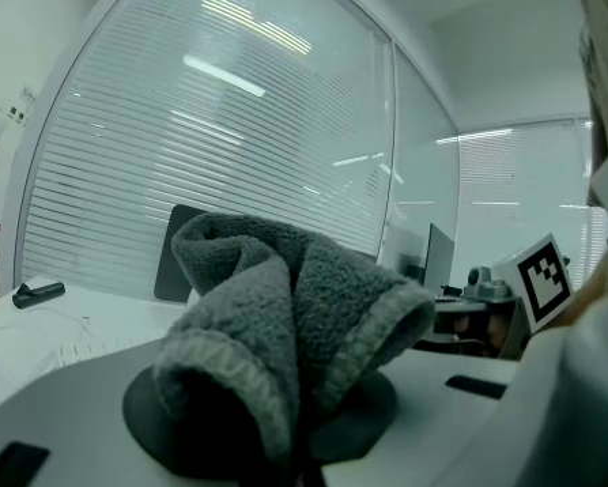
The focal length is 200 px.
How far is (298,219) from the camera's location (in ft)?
2.185

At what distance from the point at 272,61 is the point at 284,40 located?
13.9 centimetres

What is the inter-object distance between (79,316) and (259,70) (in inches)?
31.35

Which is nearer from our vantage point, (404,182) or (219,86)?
(219,86)

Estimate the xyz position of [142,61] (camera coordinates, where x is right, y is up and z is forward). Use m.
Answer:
(-0.385, 0.470, 0.299)

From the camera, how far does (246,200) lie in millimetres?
547

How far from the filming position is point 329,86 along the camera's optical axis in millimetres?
693

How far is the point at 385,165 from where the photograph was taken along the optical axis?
37.07 inches

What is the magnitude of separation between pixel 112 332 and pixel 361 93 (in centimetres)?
117.5

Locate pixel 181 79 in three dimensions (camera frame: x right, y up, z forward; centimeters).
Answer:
(-29.9, 43.4, 37.6)

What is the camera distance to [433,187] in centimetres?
133.9

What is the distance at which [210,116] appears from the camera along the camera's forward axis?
445 mm

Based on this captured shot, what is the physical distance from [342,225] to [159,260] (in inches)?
24.86

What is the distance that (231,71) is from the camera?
456 mm

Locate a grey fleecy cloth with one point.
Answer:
(282,317)

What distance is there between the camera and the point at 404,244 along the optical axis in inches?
44.64

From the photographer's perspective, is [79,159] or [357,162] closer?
[79,159]

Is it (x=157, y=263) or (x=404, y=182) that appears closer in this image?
(x=157, y=263)
